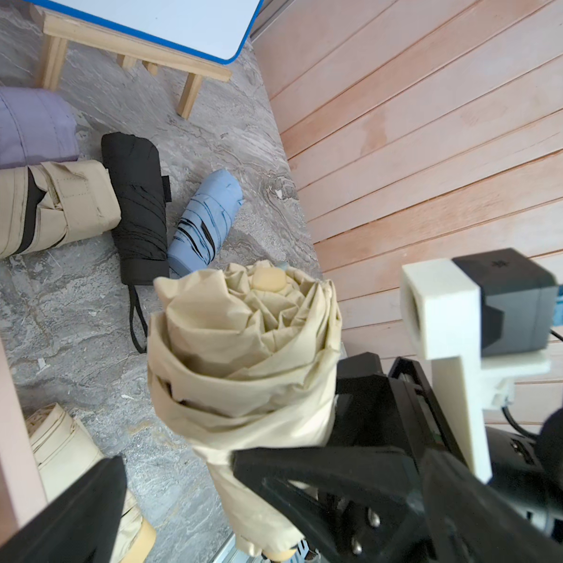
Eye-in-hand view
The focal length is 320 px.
Q1. What move do the gripper fingers need, in their own frame, to reach the fabric @ (35, 208), in inches?
A1. left by 7.4 inches, up by 1.1 inches and forward by 7.4 inches

